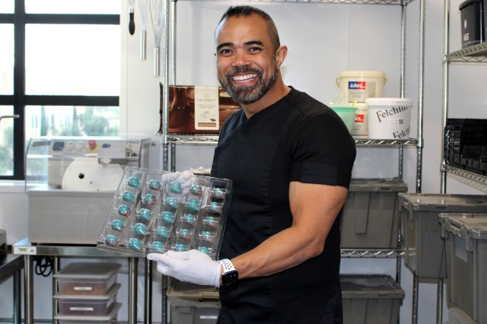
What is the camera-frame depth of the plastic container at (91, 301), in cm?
306.6
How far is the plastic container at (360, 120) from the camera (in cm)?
299.8
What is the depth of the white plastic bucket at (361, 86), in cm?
302.7
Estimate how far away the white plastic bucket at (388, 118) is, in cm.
293.2
